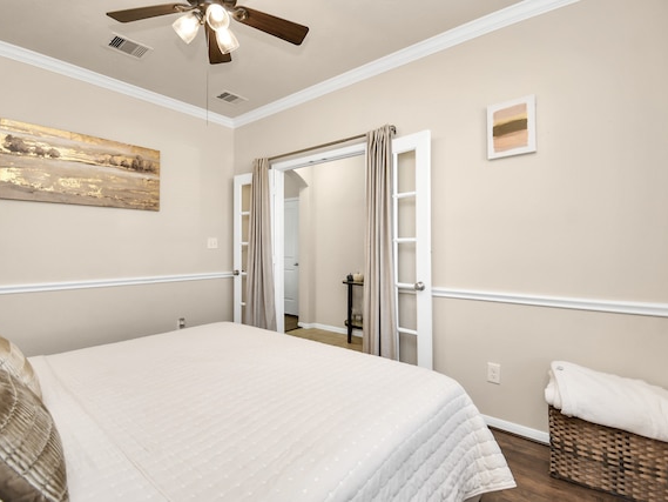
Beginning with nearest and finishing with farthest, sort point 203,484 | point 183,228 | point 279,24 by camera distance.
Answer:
point 203,484 < point 279,24 < point 183,228

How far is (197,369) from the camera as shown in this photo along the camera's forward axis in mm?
1594

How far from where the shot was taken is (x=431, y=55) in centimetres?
254

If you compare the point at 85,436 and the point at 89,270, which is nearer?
the point at 85,436

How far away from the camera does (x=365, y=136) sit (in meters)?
2.82

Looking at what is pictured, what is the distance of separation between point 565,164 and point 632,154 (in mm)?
295

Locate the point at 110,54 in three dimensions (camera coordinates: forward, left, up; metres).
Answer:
(2.57, 1.73, 1.52)

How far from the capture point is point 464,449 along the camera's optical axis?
4.44ft

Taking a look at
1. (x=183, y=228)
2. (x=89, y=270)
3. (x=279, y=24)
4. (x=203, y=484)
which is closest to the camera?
(x=203, y=484)

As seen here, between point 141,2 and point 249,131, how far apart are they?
5.89ft

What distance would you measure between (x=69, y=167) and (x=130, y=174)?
466 mm

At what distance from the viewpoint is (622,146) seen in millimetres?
1895

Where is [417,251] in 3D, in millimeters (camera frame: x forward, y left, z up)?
(2469, -601, 1)

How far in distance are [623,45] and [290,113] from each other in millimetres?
2559

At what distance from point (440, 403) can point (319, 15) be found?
2324mm

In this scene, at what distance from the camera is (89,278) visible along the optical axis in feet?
9.31

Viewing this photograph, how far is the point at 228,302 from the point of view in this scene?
12.9 ft

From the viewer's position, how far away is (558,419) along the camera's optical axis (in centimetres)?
182

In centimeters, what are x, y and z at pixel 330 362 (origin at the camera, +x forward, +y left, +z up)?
(169, 2, -56)

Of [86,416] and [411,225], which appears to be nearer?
[86,416]

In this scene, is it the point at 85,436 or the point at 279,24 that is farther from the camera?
the point at 279,24

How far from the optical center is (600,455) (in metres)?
1.71

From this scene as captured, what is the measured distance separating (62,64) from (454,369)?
386cm
